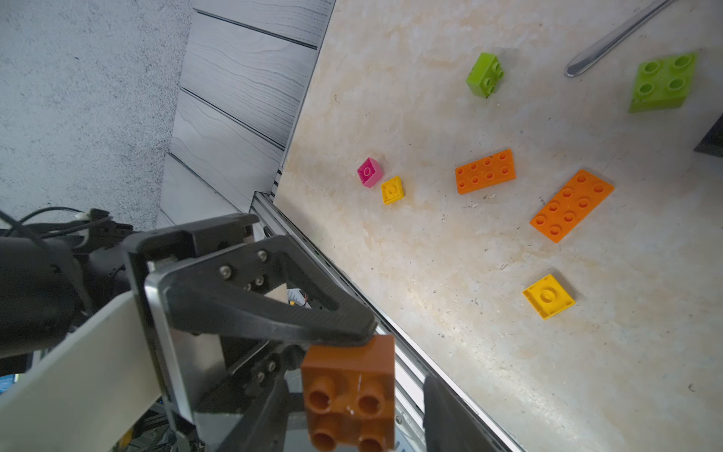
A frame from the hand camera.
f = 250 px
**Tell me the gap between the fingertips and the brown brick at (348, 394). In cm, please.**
1.3 centimeters

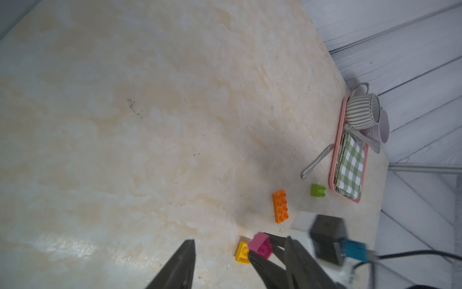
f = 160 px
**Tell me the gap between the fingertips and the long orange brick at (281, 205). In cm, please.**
28.2 centimeters

